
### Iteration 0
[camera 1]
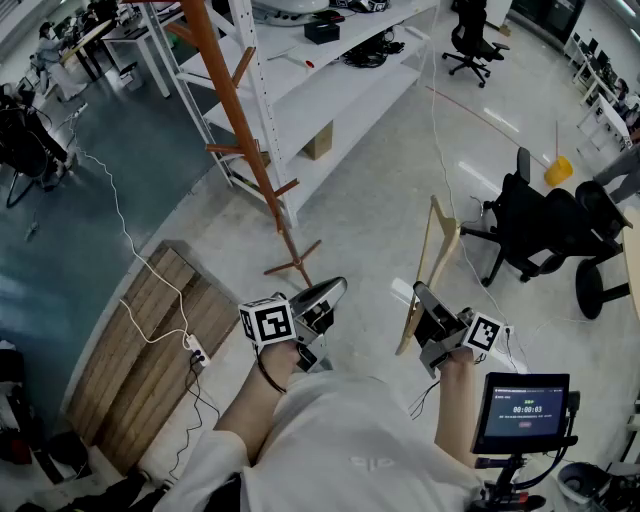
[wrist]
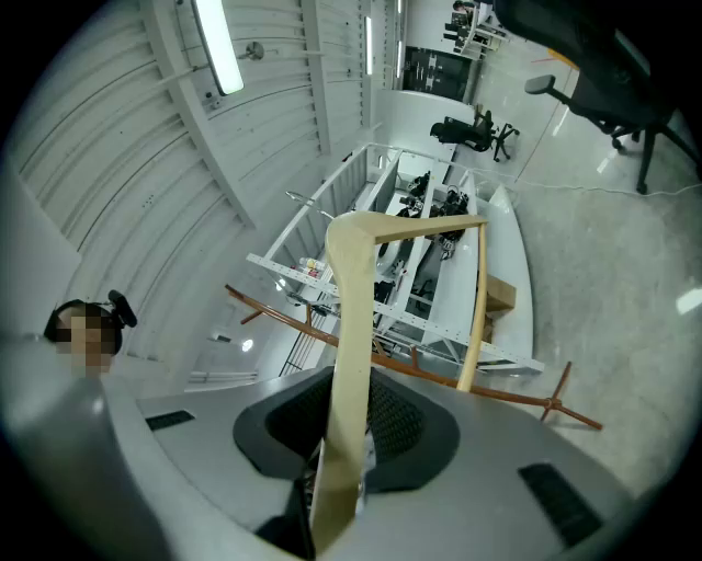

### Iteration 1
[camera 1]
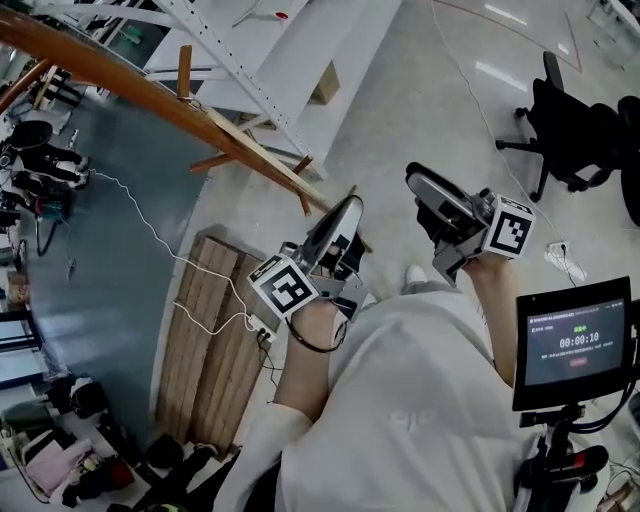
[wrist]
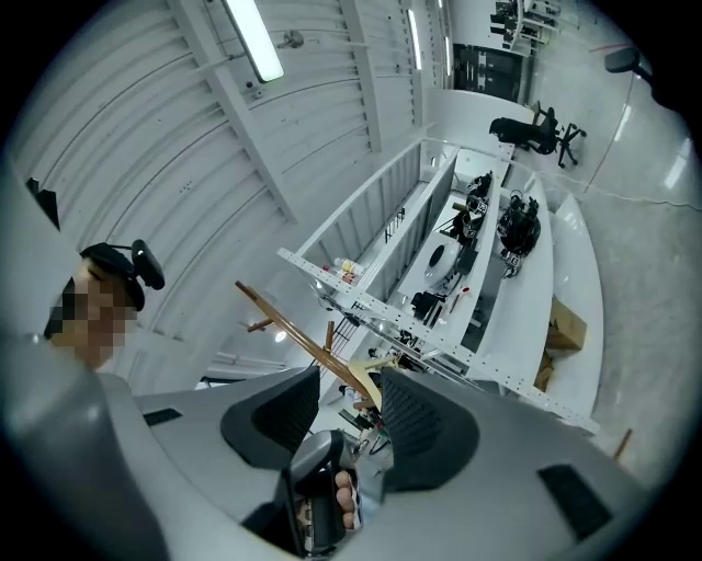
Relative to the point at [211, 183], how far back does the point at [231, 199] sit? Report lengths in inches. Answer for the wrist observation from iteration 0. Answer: ~9.0 in
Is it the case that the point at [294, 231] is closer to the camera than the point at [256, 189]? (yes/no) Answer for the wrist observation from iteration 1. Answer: no
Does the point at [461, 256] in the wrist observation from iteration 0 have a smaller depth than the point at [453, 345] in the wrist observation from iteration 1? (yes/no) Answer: no
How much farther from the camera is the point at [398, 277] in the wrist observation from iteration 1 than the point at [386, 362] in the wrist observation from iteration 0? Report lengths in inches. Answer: 32.1 in
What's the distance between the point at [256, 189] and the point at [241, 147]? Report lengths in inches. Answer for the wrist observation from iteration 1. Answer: ~16.4 in
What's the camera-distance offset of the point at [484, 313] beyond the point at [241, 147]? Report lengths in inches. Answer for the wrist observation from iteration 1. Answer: ~36.6 in
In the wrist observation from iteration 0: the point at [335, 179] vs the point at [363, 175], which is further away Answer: the point at [363, 175]
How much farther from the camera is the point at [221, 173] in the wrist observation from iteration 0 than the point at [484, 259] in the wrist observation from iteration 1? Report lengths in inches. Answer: 18.0 in
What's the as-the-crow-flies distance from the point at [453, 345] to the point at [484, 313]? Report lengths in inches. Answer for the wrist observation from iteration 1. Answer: ~83.6 in
